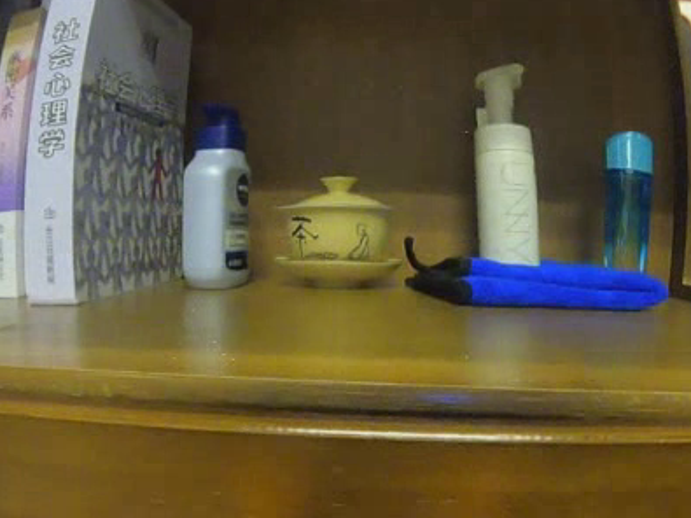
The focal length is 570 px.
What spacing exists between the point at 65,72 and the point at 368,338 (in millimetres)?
243

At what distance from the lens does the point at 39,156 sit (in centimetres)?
28.4

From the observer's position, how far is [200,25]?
0.491m

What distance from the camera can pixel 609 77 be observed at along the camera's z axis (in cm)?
46.3

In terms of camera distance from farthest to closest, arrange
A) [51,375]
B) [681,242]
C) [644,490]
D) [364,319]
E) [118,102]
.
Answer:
1. [681,242]
2. [118,102]
3. [364,319]
4. [51,375]
5. [644,490]

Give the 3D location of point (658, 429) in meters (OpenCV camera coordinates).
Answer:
(0.081, 0.046, 0.125)

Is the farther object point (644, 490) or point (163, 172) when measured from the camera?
point (163, 172)

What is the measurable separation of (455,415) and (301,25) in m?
0.463

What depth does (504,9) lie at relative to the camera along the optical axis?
18.53 inches

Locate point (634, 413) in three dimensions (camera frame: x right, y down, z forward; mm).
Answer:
(75, 42, 130)

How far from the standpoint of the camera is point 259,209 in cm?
48.2

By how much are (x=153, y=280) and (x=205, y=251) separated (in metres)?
0.062

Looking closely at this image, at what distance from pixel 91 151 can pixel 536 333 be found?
0.257 metres

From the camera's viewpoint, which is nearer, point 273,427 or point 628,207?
point 273,427

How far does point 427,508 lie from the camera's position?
12.3 centimetres

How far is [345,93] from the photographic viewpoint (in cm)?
48.1

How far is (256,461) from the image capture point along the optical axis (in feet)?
0.412

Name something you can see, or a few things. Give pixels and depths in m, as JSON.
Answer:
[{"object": "lidded cup", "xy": [333, 228], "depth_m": 0.360}, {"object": "white book", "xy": [55, 146], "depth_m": 0.283}]
